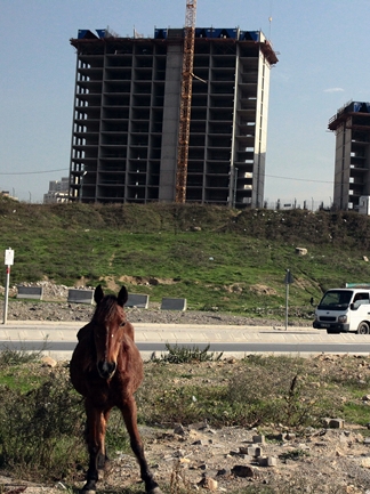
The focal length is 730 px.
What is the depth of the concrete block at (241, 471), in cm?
742.6
